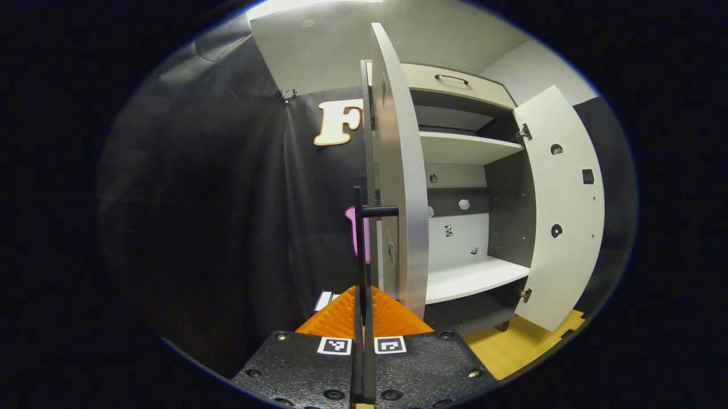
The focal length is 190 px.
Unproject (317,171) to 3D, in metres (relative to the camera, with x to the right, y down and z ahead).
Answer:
(-0.203, -0.177, 0.782)

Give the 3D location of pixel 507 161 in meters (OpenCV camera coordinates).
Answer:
(0.516, -0.183, 0.480)

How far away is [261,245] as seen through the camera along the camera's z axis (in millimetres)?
573

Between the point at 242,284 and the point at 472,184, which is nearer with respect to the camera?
the point at 242,284

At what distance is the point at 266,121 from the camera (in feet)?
1.974

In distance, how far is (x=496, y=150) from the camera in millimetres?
438

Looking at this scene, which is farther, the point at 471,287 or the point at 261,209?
the point at 261,209

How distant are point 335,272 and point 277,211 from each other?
0.402 m

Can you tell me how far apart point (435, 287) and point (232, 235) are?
0.604m

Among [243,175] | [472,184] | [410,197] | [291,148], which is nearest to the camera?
[410,197]

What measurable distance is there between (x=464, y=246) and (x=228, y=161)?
0.895 m

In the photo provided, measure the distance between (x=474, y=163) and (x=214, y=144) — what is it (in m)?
0.871

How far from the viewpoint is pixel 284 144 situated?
0.786m

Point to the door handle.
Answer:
(359, 250)

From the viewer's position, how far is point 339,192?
781mm

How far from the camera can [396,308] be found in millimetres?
98

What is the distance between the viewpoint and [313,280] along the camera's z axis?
766 millimetres

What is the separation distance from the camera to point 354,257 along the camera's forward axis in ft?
2.548
